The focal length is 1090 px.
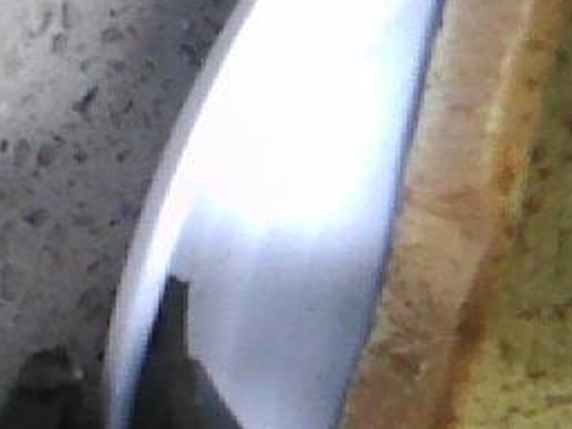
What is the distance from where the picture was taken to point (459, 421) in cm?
14.8

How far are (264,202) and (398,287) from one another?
22 millimetres

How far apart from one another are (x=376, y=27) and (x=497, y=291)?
0.038 metres

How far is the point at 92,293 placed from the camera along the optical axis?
0.144 meters

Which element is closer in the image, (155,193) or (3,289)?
(155,193)

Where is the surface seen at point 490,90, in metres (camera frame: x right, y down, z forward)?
(0.026, -0.016, 0.149)

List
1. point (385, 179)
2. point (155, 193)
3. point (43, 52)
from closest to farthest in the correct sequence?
point (155, 193)
point (43, 52)
point (385, 179)

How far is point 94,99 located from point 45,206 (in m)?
0.015

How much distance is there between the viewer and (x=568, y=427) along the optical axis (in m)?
0.158

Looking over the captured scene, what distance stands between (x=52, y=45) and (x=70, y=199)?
0.066ft

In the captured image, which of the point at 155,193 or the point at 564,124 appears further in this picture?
the point at 564,124

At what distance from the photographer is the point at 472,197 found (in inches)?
5.86

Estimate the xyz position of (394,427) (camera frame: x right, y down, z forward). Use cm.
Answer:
(1.4, 2.8, 15.1)

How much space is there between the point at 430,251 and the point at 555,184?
0.059 ft

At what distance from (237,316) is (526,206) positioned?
4.0 cm

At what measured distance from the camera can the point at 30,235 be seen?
138 mm

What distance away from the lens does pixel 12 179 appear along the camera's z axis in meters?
0.135

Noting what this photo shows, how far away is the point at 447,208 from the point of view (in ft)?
0.495

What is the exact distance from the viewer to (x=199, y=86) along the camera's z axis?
116 mm

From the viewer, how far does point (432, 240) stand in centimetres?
15.2

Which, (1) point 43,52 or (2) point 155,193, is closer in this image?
(2) point 155,193

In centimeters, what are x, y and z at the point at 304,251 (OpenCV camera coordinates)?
(0.3, 0.5, 15.2)

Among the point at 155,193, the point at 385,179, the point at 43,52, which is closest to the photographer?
the point at 155,193
